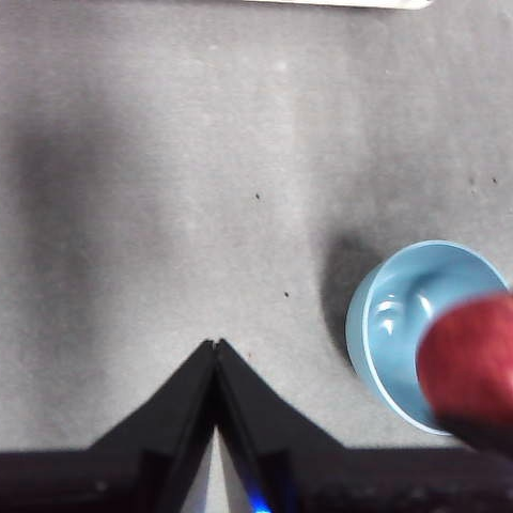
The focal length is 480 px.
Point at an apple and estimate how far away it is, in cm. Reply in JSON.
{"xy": [482, 353], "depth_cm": 22.4}
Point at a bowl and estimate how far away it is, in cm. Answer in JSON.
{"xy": [431, 277], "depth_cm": 34.9}
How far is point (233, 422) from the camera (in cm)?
9.2
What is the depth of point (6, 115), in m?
0.308
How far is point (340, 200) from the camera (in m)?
0.366
